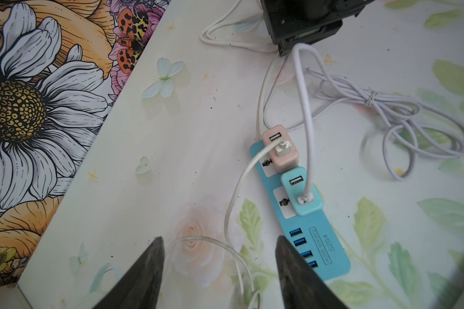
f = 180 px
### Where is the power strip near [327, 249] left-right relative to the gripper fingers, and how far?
right by 0.110 m

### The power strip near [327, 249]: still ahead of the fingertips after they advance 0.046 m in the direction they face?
yep

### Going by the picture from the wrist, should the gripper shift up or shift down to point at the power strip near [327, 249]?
down

